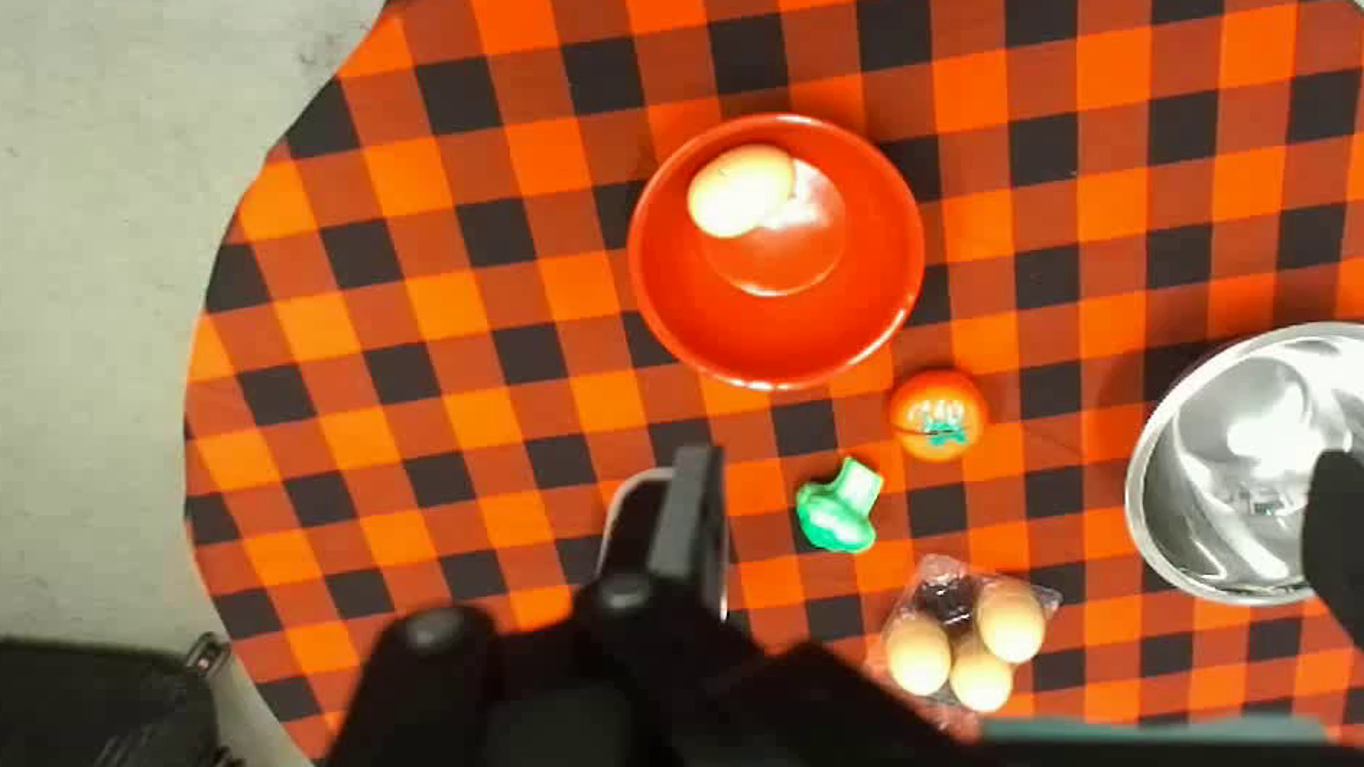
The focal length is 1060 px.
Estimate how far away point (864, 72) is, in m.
0.596
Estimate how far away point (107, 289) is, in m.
1.482
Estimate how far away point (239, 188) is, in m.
1.427
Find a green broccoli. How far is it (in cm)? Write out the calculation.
Position in the image: (838, 507)
Edge pixels: (832, 550), (841, 464)
Span in the image = sqrt((841 - 832)^2 + (550 - 464)^2) = 86 px
Physical span: about 5.7 cm
Distance from the camera = focal length * physical span / span in the image = 1060 * 5.7 / 86 = 70.3 cm
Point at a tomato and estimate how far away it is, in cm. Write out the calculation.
Position in the image: (937, 413)
Edge pixels: (890, 416), (987, 416)
Span in the image = 987 - 890 = 97 px
Physical span: about 6.0 cm
Distance from the camera = focal length * physical span / span in the image = 1060 * 6.0 / 97 = 65.6 cm
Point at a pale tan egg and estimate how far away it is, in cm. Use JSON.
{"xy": [737, 189], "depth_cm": 58.0}
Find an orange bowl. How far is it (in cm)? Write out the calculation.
Position in the image: (811, 324)
Edge pixels: (647, 325), (901, 177)
Span in the image = sqrt((901 - 647)^2 + (325 - 177)^2) = 294 px
Physical span: about 16.5 cm
Distance from the camera = focal length * physical span / span in the image = 1060 * 16.5 / 294 = 59.5 cm
